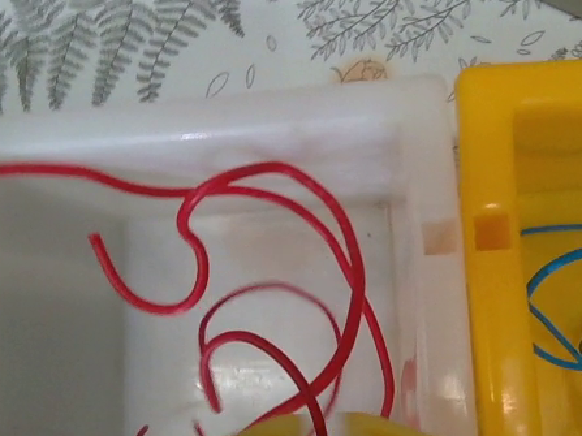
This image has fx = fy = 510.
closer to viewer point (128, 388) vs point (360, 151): point (360, 151)
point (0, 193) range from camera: 13 centimetres
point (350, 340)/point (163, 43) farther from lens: point (163, 43)
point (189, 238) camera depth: 19 centimetres
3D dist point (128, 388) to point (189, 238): 6 centimetres
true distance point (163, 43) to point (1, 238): 11 centimetres
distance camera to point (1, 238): 13 centimetres
